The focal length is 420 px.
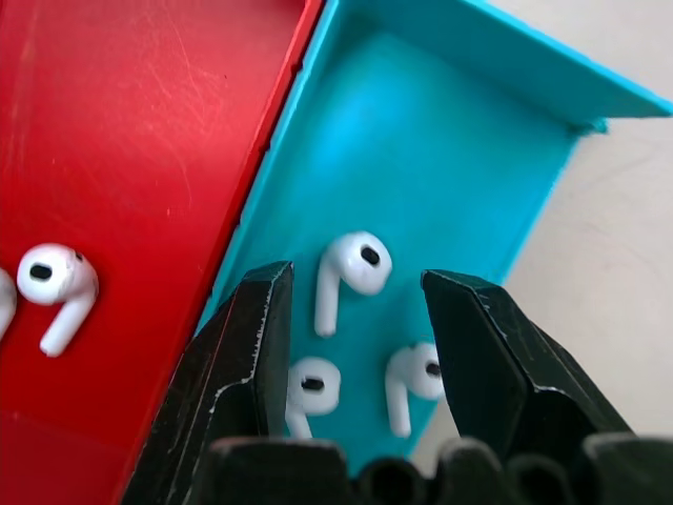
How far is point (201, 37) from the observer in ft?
0.350

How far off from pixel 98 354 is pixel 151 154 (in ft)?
0.194

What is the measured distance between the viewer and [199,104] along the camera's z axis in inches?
4.31

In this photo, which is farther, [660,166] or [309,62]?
[660,166]

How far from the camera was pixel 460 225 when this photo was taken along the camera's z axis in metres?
0.113

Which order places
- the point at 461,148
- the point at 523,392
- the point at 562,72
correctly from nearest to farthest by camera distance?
the point at 523,392 < the point at 562,72 < the point at 461,148

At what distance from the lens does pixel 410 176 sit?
0.110 meters

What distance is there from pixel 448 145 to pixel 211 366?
0.268 ft

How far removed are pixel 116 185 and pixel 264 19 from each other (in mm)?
59

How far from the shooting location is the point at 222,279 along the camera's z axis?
99mm

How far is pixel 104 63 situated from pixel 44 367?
0.284ft

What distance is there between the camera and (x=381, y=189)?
111mm

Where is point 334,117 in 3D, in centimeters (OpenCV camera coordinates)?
(0.1, -3.5, 10.6)

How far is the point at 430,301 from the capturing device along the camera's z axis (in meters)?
0.100

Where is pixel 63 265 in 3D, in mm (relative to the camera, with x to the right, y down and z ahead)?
(-67, 3, 103)

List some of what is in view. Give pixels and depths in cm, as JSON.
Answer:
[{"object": "earbud", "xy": [346, 270], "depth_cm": 10.2}]

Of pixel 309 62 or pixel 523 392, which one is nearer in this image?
pixel 523 392

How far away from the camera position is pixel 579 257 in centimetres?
11.7
